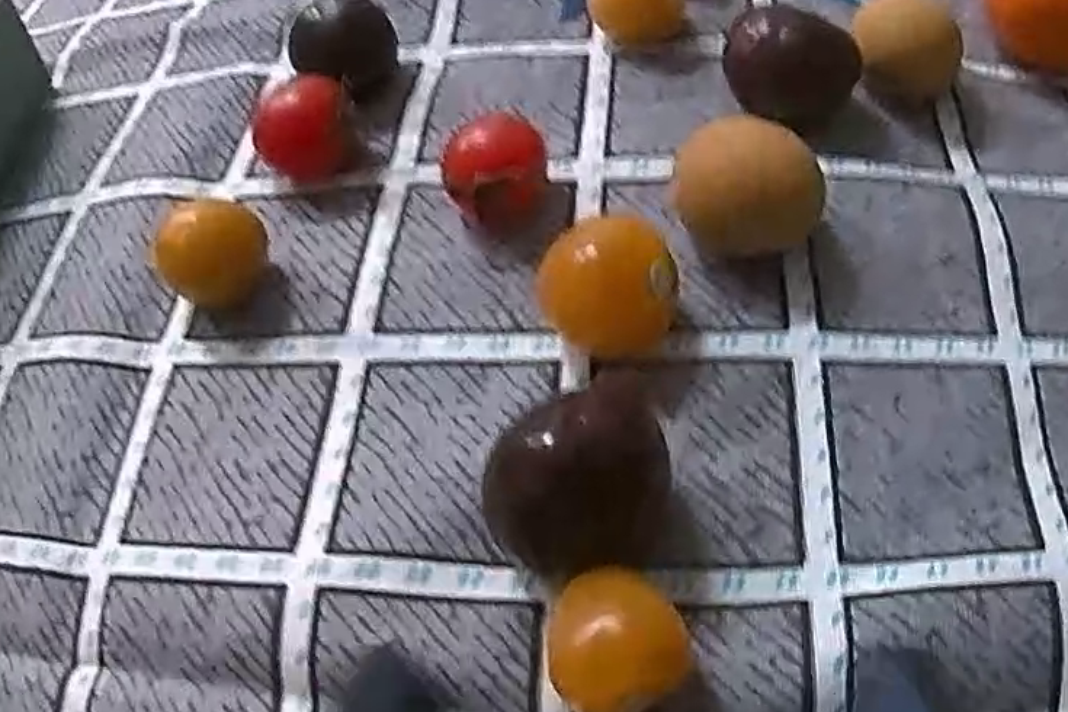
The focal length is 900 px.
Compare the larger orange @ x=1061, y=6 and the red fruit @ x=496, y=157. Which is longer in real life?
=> larger orange
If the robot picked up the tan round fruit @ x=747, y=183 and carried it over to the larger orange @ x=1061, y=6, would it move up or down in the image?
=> up
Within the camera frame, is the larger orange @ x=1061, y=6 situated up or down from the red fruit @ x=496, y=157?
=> up
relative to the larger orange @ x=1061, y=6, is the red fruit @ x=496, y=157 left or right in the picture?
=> left
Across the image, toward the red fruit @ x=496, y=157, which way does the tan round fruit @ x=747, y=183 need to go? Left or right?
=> left
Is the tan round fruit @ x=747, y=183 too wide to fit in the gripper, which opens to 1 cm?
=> yes
